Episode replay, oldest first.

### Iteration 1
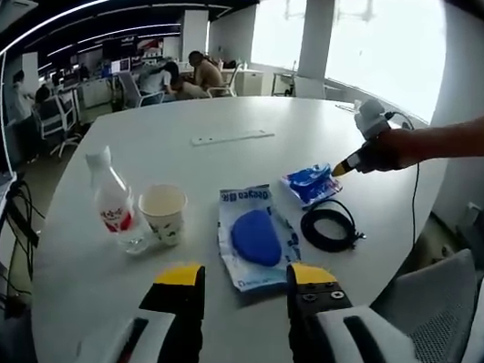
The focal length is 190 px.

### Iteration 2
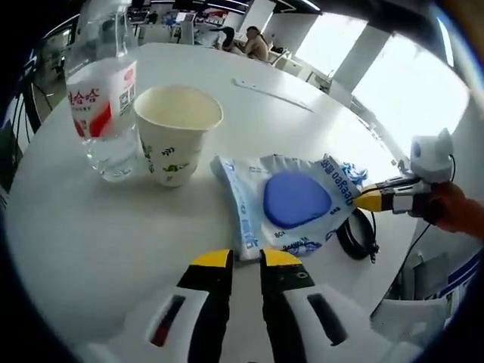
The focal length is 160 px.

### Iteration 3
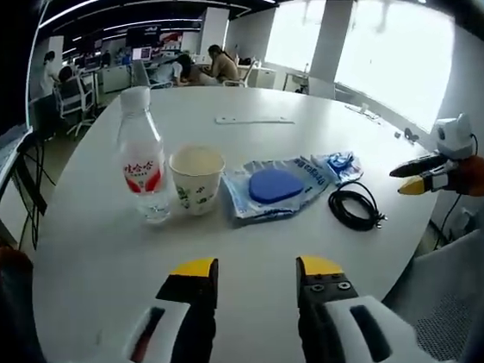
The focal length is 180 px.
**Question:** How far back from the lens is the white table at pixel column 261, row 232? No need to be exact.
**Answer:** 10 in

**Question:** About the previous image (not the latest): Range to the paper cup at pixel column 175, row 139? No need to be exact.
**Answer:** 4 in

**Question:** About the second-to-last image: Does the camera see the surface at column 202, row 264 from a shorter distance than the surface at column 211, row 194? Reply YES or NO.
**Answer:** YES

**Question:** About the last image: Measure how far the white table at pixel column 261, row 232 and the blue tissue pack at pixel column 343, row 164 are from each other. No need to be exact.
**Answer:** 11 in

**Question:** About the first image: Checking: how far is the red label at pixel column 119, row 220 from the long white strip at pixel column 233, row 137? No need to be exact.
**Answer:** 19 in

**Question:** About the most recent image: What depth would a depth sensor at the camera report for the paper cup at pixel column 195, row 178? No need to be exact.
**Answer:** 8 in

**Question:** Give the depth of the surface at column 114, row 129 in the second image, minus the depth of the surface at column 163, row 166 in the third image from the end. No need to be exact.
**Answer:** -15 in

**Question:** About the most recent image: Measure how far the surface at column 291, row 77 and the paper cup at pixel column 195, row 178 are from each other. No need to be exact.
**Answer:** 132 in

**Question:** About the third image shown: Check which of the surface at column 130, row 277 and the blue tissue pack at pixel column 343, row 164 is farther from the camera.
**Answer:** the blue tissue pack at pixel column 343, row 164

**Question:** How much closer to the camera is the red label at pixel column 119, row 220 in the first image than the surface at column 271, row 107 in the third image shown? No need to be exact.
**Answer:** 21 in

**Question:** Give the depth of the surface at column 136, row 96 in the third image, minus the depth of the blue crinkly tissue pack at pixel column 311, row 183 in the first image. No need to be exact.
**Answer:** -10 in

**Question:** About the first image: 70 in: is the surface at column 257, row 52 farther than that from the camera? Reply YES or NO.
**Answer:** YES

